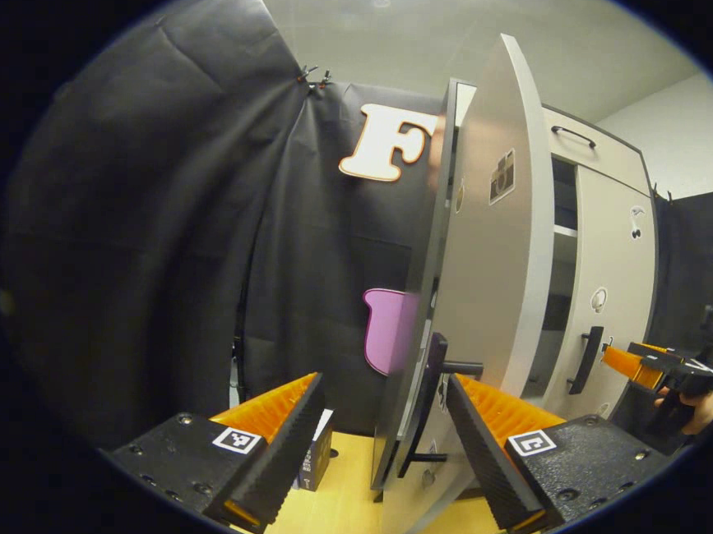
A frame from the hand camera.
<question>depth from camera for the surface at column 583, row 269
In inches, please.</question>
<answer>13.2 in</answer>
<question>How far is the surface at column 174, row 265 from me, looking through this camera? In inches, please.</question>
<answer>15.2 in</answer>
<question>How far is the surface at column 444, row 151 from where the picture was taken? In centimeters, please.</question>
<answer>33.9 cm</answer>
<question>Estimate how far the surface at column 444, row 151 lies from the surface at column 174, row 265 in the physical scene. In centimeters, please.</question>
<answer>49.2 cm</answer>
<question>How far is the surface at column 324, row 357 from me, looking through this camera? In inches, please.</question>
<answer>26.3 in</answer>
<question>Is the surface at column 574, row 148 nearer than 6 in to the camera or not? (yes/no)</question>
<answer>No</answer>
